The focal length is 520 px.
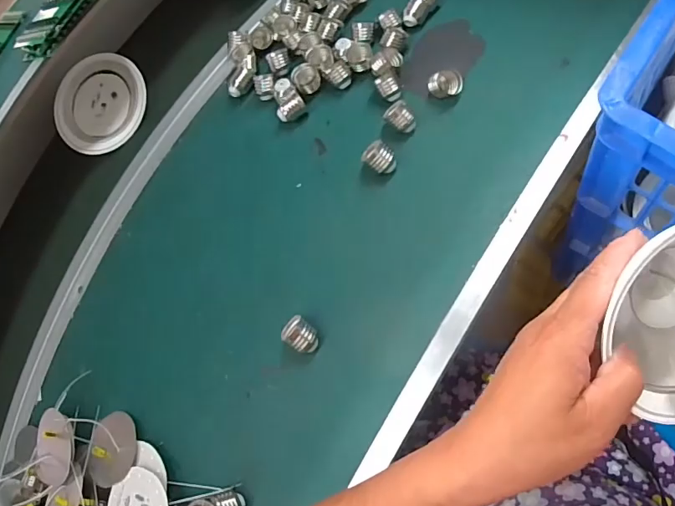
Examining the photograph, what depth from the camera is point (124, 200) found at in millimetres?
547

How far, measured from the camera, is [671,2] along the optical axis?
0.344m

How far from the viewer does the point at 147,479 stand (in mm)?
408

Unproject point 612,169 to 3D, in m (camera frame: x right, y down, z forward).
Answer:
(0.250, -0.084, 0.427)

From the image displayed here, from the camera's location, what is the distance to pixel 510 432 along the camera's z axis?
19.6 centimetres

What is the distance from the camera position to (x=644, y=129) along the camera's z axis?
306mm

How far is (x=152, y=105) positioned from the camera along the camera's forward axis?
1.919 feet

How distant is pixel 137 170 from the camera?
55.2cm

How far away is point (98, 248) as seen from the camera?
54.0cm

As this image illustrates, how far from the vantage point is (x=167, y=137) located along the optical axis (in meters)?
0.554
